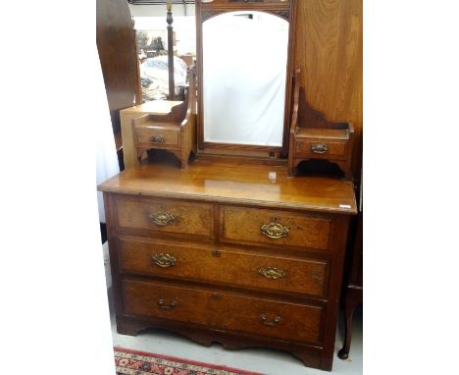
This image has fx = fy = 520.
Next: overall length of the mirror glass.
(a) 1.19 meters (b) 0.65 meters
(b) 0.65 meters
width of the mirror glass?
(a) 0.40 meters (b) 0.19 meters
(a) 0.40 meters
